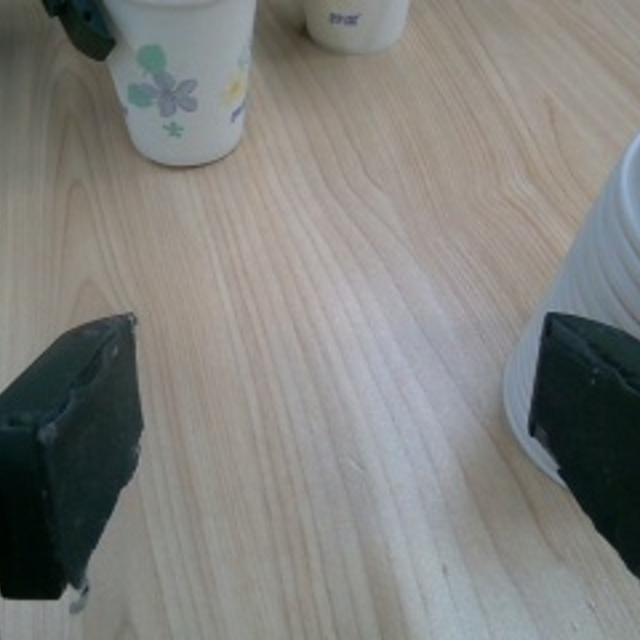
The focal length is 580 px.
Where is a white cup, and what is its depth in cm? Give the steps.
Position in the image: (180, 60)
Endpoints: (113, 82), (246, 82)
Apparent span = 246 - 113 = 133 px
Actual span ≈ 5.4 cm
Depth = focal length * actual span / apparent span = 580 * 5.4 / 133 = 23.5 cm
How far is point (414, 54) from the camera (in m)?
0.299
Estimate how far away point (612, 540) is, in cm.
7.9
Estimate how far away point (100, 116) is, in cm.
28.8
